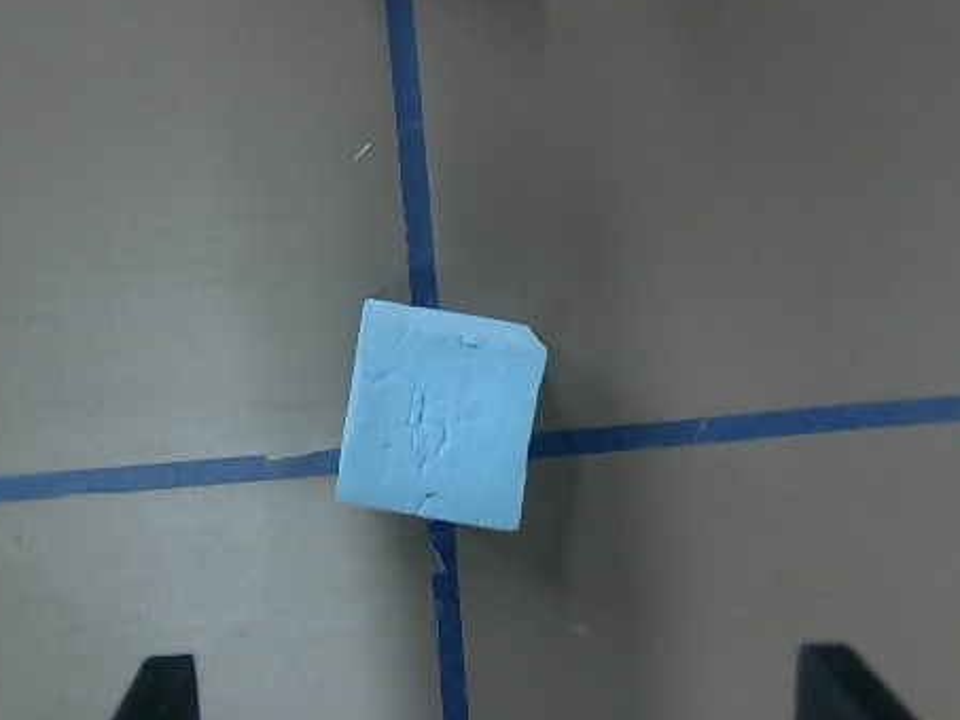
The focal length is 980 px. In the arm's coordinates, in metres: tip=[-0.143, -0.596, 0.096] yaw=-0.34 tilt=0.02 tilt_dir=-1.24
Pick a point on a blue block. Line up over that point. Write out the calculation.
Blue block: at (443, 380)
Spot straight below the gripper: (451, 444)
Offset right in the picture: about -0.002 m
Offset up in the picture: about 0.020 m
Picture right, in the arm's axes = (cos(yaw), sin(yaw)) = (cos(-0.34), sin(-0.34)) = (0.943, -0.333)
Picture up, in the arm's axes = (-sin(yaw), cos(yaw)) = (0.333, 0.943)
Move = offset right * picture right + offset up * picture up = -0.002 * (0.943, -0.333) + 0.020 * (0.333, 0.943) = (0.005, 0.020) m
Target = tip + move = (-0.143, -0.596) + (0.005, 0.020) = (-0.138, -0.576) m
Distance to move = sqrt(0.005^2 + 0.020^2) = 0.021 m
Lined up before the move (within 0.02 m)? 0.021 >= 0.02, so no
